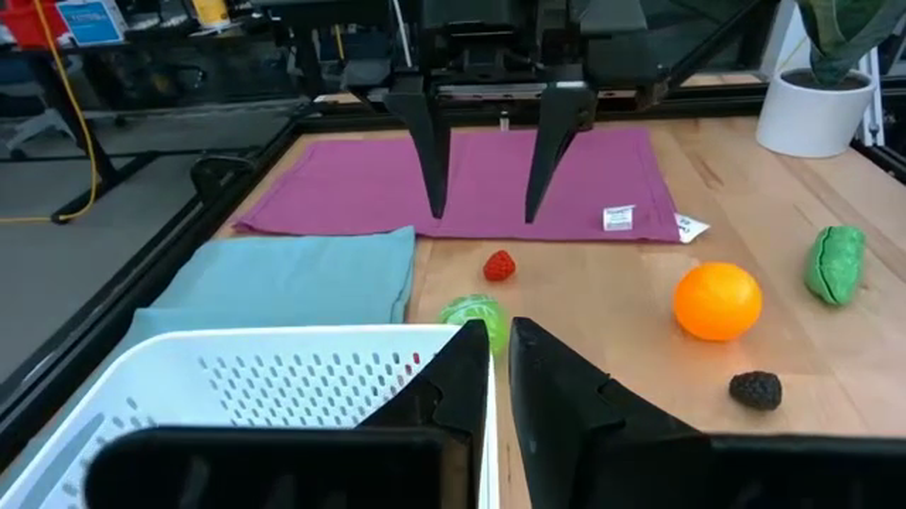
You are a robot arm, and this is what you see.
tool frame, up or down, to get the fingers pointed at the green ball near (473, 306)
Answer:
Shift down.
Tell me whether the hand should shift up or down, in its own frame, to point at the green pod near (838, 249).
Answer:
You'd move down.
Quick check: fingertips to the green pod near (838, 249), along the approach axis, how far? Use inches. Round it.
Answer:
Close to 9 inches.
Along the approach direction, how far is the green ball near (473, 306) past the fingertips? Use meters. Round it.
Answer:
Estimated 0.19 meters.
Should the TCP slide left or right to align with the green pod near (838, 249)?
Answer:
Should be right.
